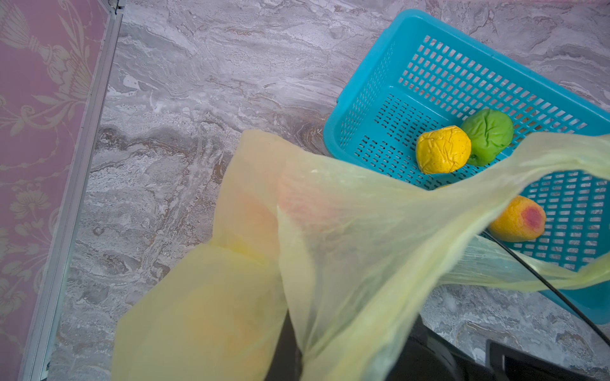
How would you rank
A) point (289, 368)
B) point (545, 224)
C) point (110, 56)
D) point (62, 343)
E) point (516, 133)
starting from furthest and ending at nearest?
point (110, 56) → point (516, 133) → point (545, 224) → point (62, 343) → point (289, 368)

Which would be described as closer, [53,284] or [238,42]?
[53,284]

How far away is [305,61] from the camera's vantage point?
0.41 m

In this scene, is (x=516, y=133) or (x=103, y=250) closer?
(x=103, y=250)

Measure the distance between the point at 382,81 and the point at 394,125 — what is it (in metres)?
0.07

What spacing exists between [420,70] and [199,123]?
1.250ft

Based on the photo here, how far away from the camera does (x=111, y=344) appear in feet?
0.87

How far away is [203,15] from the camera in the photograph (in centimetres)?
42.0

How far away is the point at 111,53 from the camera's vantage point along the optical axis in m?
0.38

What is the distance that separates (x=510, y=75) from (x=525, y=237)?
0.21 m

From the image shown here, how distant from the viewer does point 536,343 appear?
30.2 cm

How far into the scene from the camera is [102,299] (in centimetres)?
27.8

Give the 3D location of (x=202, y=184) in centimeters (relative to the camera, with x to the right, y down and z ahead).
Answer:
(-15.4, -0.3, 32.8)

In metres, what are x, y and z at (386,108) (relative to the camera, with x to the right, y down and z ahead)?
(0.152, -0.133, 0.388)

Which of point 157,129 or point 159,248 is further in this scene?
point 157,129

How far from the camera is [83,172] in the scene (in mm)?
322

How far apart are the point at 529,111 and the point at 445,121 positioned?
106 mm

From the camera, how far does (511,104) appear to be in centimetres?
32.8

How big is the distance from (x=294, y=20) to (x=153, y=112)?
31.6 cm

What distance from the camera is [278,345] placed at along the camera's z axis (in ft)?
0.22

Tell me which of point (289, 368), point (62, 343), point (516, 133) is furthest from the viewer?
point (516, 133)

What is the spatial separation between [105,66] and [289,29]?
337mm

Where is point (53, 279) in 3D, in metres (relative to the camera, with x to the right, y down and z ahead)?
(-0.328, 0.114, 0.280)
